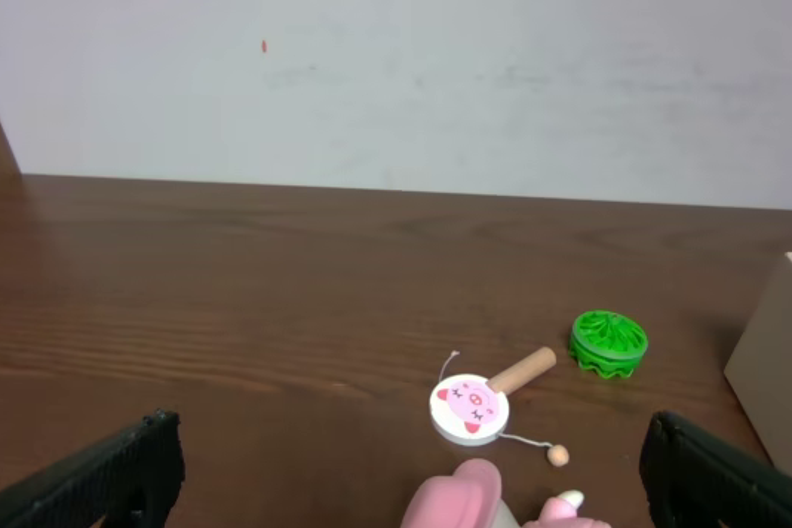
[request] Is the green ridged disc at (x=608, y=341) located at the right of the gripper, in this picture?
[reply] Yes
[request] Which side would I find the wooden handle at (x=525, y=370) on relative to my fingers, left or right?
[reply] Right, as far as I can tell.
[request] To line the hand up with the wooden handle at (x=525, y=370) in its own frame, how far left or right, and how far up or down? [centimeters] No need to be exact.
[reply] The sideways and vertical offset from the gripper's axis to the wooden handle at (x=525, y=370) is 8 cm to the right and 14 cm down.
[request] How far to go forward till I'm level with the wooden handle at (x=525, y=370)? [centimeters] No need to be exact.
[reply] 19 cm.
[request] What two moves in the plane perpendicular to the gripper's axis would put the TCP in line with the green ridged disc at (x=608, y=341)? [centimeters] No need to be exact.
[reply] It's 14 cm to the right and 12 cm down.
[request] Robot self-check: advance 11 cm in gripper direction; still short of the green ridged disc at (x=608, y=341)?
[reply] Yes
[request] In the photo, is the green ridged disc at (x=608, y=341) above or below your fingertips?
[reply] In the photo, the green ridged disc at (x=608, y=341) is above the fingertips.
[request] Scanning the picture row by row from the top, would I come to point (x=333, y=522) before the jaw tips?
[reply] No.
